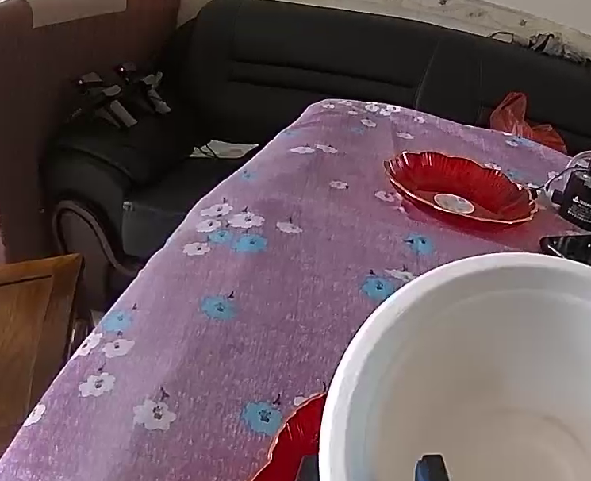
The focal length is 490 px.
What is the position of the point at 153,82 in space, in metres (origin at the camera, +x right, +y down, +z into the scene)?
(-0.494, -0.552, 1.577)

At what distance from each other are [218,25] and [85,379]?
1.741 metres

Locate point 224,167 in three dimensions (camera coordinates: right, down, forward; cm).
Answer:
(-22.7, -23.6, 154.8)

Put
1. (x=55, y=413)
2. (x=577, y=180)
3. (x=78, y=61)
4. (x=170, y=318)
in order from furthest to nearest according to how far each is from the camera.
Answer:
(x=78, y=61) → (x=577, y=180) → (x=170, y=318) → (x=55, y=413)

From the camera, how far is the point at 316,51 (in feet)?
5.592

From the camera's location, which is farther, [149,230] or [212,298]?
[149,230]

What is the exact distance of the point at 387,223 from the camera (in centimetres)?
47.3

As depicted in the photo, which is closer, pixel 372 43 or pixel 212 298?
pixel 212 298

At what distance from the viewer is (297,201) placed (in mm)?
493

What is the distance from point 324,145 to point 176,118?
110.9 cm

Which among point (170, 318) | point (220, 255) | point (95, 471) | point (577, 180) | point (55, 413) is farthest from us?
point (577, 180)

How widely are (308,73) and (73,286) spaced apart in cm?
119.5

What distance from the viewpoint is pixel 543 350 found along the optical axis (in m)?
0.135

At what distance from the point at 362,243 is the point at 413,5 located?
67.42 inches

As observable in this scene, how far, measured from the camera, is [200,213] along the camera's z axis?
46.5cm

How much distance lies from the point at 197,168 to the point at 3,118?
638 millimetres

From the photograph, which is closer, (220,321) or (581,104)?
(220,321)

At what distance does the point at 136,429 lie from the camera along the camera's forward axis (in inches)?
9.65

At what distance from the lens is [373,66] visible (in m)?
1.671

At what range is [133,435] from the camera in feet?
0.794

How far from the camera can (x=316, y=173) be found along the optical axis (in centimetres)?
55.7

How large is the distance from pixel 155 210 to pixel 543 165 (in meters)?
1.002

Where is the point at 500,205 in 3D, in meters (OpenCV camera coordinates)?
(0.239, -0.048, 0.545)
